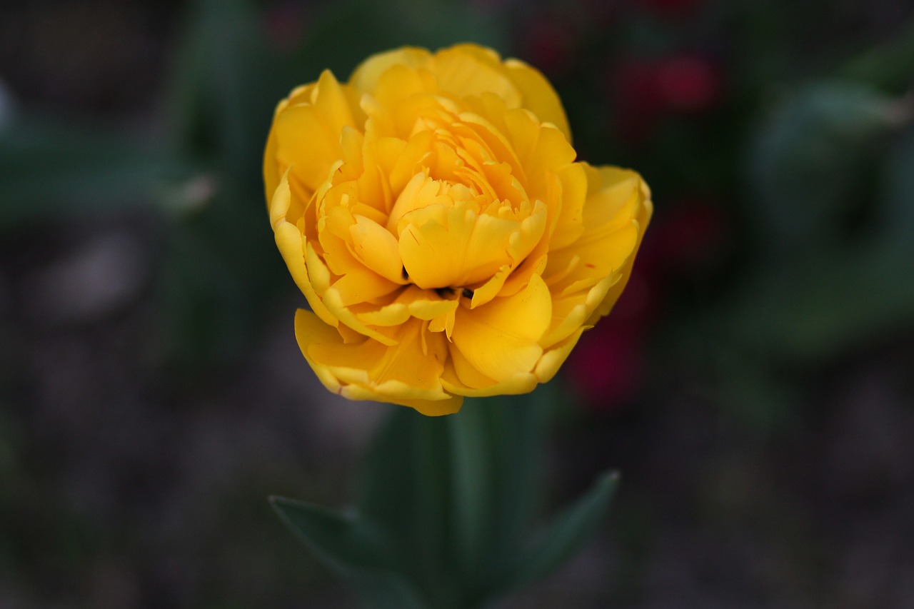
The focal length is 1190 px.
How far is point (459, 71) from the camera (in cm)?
27.1
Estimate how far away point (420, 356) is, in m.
0.254
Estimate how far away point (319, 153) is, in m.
0.264
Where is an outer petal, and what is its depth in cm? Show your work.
Location: (375, 368)
Opposite edges: (295, 336), (462, 400)
Apparent size = sqrt((462 - 295)^2 + (400 - 336)^2) = 179 px
Actual size: about 3.7 cm
Distance = focal length * actual size / apparent size = 1190 * 3.7 / 179 = 24.6 cm
